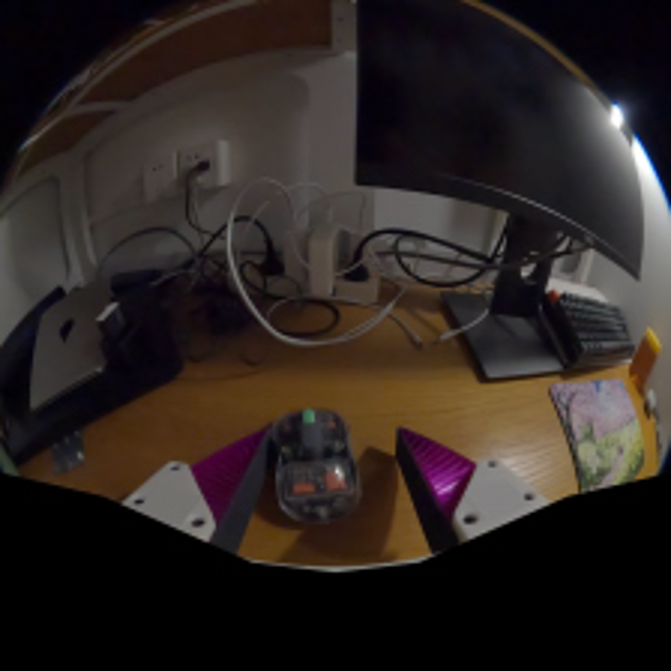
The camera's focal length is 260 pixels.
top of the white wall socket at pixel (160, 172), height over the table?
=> It reaches 253 mm.
